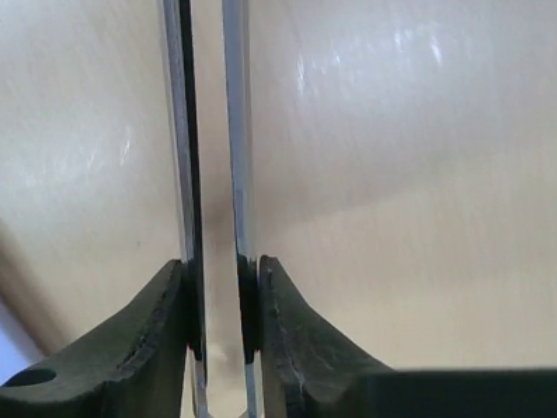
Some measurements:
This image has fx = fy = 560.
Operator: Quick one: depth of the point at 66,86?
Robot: About 0.129 m.
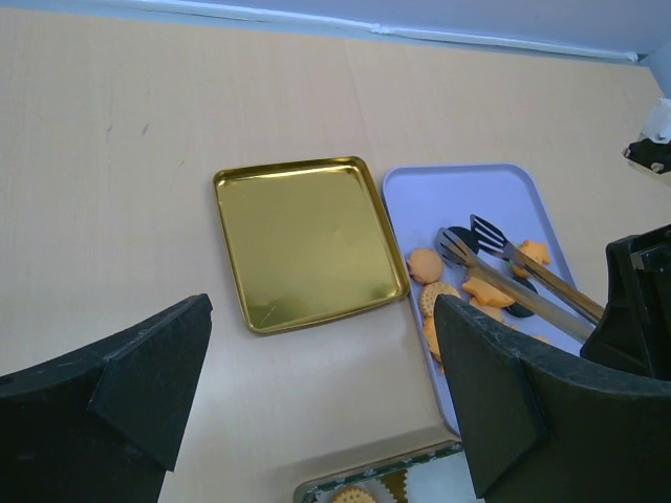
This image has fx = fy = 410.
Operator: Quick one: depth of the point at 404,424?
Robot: About 0.388 m.
